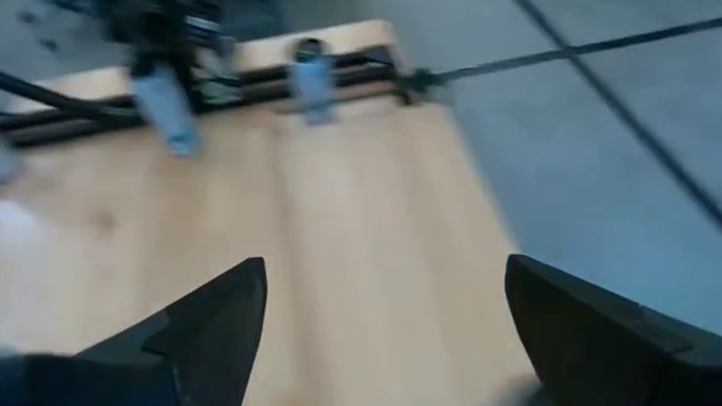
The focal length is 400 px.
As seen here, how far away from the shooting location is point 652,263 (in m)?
1.390

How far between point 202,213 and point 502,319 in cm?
44.1

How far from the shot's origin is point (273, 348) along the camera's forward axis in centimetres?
47.9

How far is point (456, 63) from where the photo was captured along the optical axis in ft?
6.699

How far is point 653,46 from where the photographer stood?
207.5cm

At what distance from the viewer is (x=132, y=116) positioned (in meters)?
0.692

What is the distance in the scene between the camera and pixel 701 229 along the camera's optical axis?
145.6cm

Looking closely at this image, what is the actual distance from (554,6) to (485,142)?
1.167 metres

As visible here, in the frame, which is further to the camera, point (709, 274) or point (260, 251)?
point (709, 274)

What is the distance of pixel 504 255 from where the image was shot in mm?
539

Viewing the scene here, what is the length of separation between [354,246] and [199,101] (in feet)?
1.258

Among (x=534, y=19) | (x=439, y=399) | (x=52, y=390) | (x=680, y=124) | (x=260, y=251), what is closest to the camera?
(x=52, y=390)

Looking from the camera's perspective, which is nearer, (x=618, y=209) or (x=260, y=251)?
(x=260, y=251)

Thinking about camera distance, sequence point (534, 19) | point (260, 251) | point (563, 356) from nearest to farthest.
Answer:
1. point (563, 356)
2. point (260, 251)
3. point (534, 19)

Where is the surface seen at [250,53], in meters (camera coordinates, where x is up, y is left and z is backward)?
(0.301, 0.224, -0.804)

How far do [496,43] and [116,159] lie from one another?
1.988 metres

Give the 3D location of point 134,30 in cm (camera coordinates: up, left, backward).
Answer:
(20.2, 26.4, -45.9)

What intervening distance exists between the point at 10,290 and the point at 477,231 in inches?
25.71

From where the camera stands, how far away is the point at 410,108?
70.5cm

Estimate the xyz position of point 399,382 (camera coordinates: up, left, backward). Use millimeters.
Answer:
(-204, -43, -455)

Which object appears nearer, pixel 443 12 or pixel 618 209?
pixel 618 209

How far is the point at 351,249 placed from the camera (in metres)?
0.553

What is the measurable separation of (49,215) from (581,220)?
1571 millimetres
